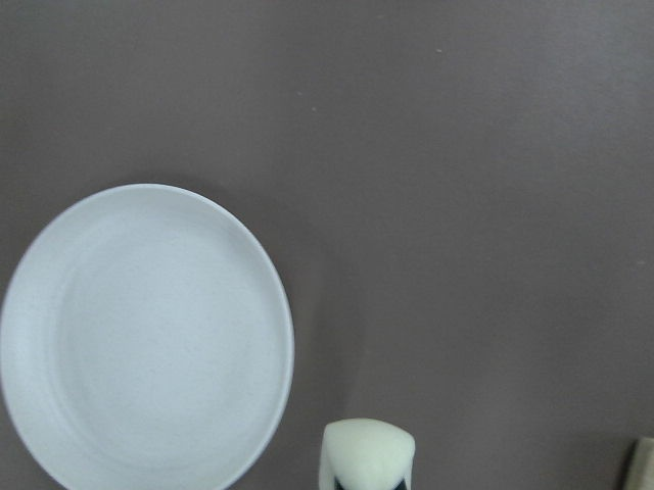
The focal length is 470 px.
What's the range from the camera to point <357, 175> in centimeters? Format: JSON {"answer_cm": 30.5}
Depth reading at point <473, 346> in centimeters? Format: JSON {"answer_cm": 28.2}
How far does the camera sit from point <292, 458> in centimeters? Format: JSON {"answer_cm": 29.5}
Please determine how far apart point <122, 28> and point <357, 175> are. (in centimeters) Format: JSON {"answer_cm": 20.9}
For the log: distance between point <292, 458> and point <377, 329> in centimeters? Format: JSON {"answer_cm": 9.7}
